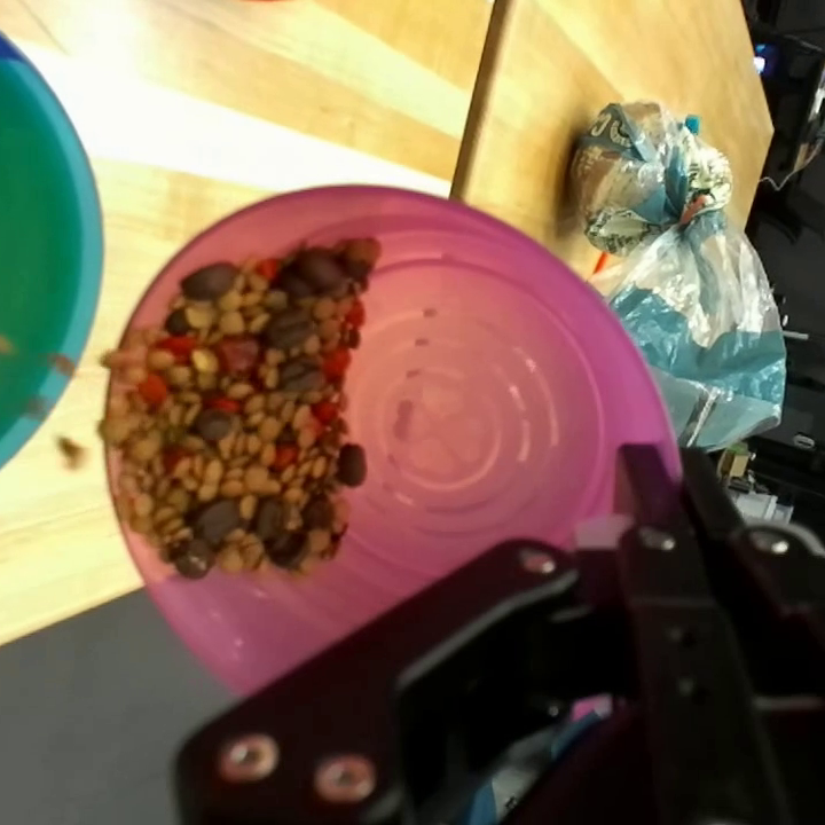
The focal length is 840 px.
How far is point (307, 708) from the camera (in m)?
0.09
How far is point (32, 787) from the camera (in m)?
0.33
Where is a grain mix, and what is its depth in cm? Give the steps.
Location: (242, 460)
Edge pixels: (226, 572), (245, 263)
Span in pixels = √((245 − 226)² + (572 − 263)²) = 310 px
Actual span ≈ 6.6 cm
Distance = focal length × actual span ÷ span in pixels = 840 × 6.6 ÷ 310 = 17.9 cm
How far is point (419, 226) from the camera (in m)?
0.18
